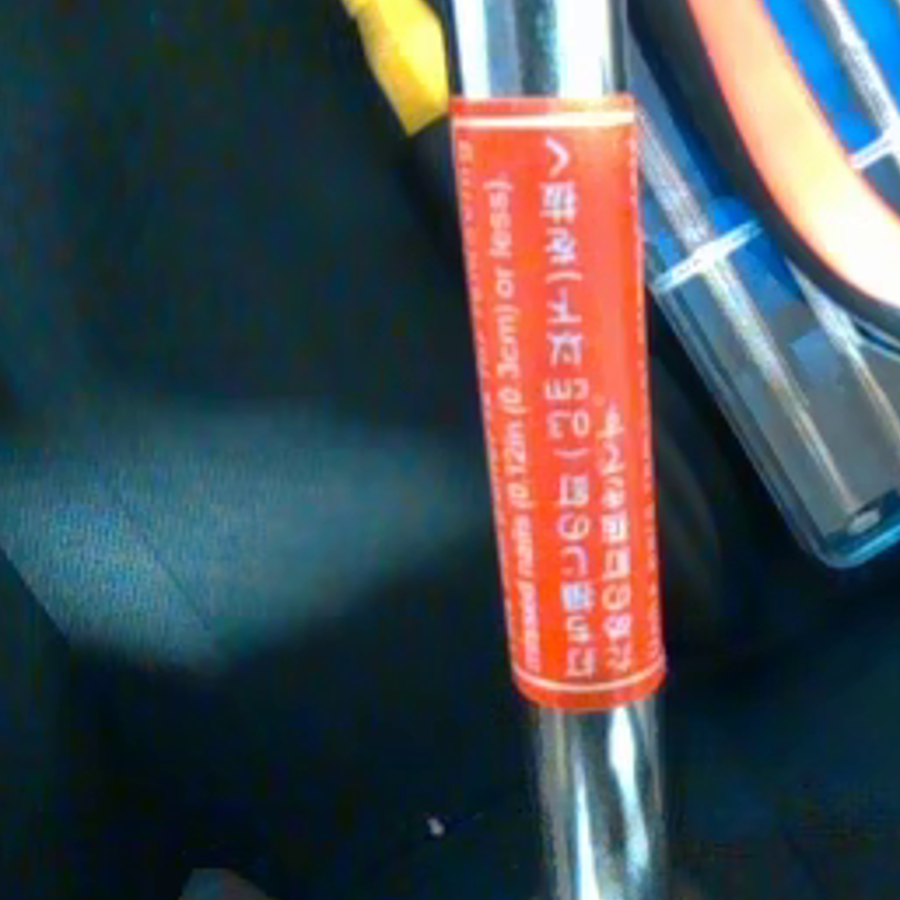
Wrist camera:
[request] The orange label, length end to end? Tell me briefly.
[reply] The true length of the orange label, not its pixel size, is 3.6 cm.
[request] what depth is the orange label at
Tell me briefly.
[reply] Looking through the camera, the orange label is about 5.9 cm away.
